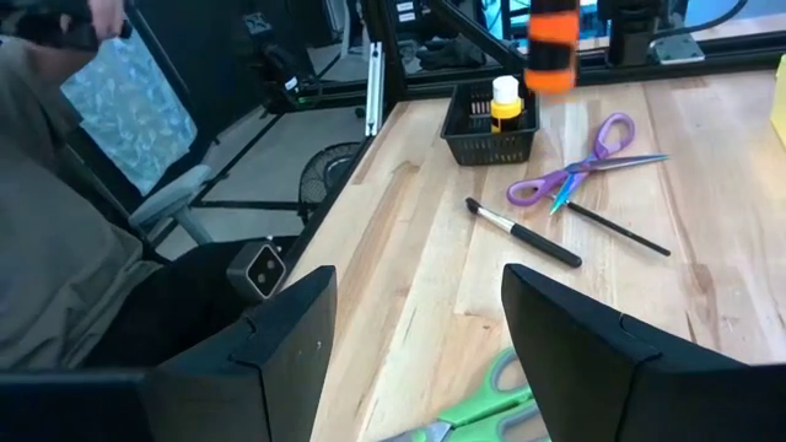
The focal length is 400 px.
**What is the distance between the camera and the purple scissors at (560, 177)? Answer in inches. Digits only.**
17.0

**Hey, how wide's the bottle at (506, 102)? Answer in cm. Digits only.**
3.4

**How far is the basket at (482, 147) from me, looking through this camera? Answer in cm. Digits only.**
47.5

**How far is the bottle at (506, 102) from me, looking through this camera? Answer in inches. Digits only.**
17.4

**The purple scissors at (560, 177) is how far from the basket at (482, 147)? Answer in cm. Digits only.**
9.5

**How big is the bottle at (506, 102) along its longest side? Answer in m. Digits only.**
0.059

